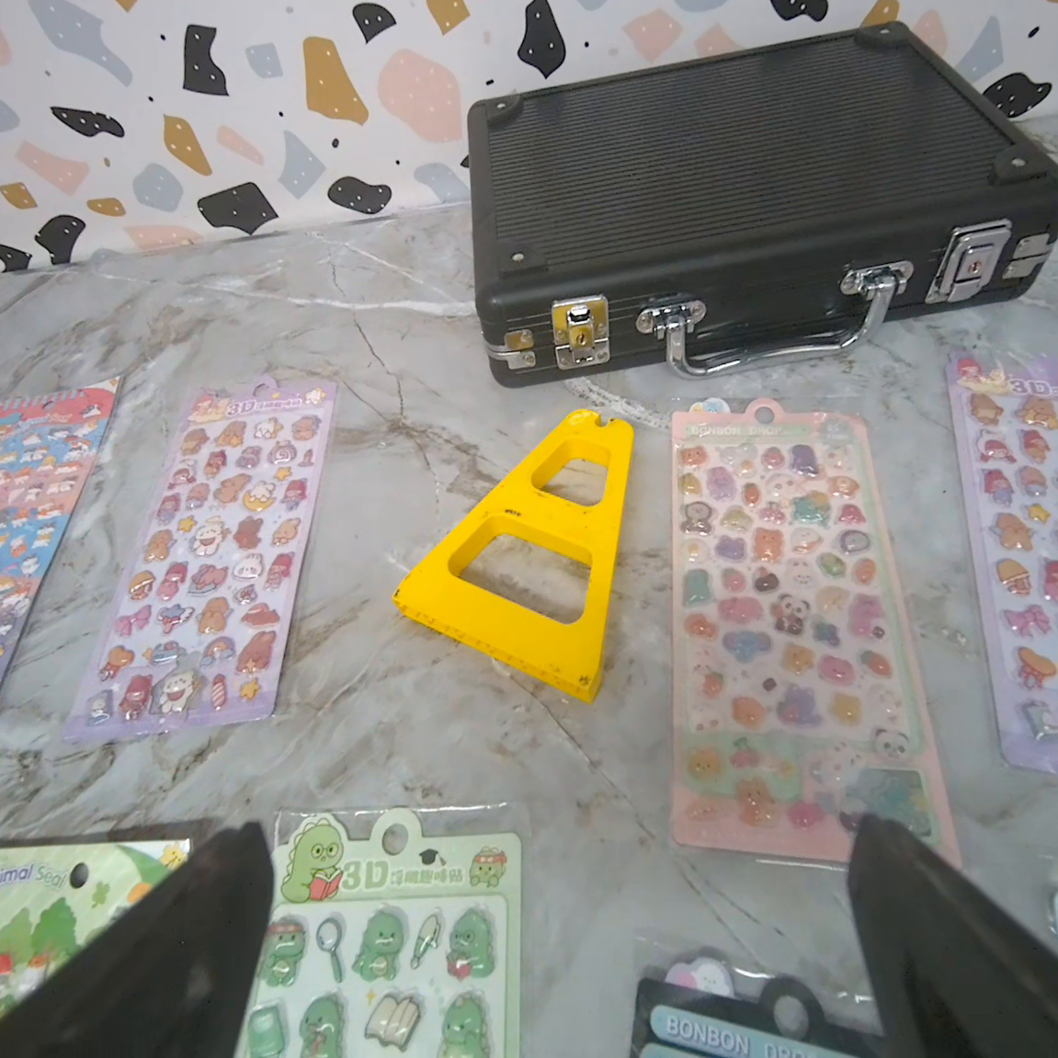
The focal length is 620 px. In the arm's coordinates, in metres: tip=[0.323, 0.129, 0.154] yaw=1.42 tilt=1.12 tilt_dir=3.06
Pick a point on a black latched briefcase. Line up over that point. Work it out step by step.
Black latched briefcase: at (723, 210)
Where the gripper would land: (622, 939)
Error right in the image ~ 0.070 m
Error up in the image ~ 0.287 m
Image right, in the arm's axes = (cos(yaw), sin(yaw)) = (cos(1.42), sin(1.42)) = (0.150, 0.989)
Image up, in the arm's axes = (-sin(yaw), cos(yaw)) = (-0.989, 0.150)
Move = error right * image right + error up * image up = 0.070 * (0.150, 0.989) + 0.287 * (-0.989, 0.150) = (-0.273, 0.112) m
Target = tip + move = (0.323, 0.129) + (-0.273, 0.112) = (0.050, 0.241) m
Distance to move = sqrt((-0.273)**2 + 0.112**2) = 0.295 m
Lined up before moving (within 0.02 m)? 0.295 >= 0.02, so no
